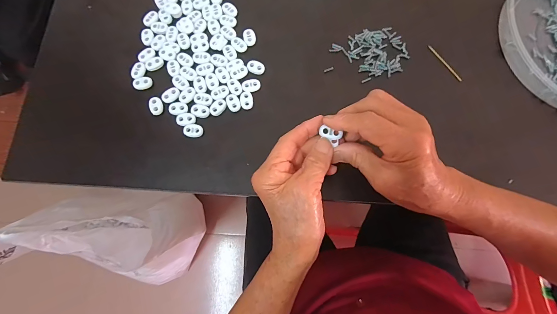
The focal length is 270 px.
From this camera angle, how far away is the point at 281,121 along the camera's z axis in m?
0.325

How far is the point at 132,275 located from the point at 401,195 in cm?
85.6

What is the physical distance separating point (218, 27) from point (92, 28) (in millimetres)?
174

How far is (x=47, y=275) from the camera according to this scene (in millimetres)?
1213

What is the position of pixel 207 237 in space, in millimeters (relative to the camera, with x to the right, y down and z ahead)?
(-266, 300, 1007)

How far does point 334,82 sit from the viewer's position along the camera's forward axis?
334mm

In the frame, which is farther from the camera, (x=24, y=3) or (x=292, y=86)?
(x=24, y=3)

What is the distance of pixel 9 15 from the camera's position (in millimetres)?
530

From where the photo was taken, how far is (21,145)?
1.023 ft

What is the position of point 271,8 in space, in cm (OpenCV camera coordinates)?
(-0.9, -19.9, 36.1)

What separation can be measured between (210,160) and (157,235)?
230 millimetres

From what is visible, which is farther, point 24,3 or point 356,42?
point 24,3

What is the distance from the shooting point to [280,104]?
329mm

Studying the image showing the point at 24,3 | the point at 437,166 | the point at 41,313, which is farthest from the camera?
the point at 41,313

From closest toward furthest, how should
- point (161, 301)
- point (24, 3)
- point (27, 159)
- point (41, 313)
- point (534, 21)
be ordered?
point (27, 159) → point (534, 21) → point (24, 3) → point (41, 313) → point (161, 301)

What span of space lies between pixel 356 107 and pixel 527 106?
0.247m

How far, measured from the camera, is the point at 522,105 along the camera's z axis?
12.96 inches

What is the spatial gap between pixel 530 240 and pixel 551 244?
0.053 ft

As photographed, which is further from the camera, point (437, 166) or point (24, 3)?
point (24, 3)

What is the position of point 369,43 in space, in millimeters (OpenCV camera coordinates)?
(116, -145, 346)

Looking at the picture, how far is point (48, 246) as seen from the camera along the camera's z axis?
460 mm

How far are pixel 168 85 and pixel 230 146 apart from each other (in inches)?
4.27

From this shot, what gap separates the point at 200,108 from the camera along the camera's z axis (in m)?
0.324
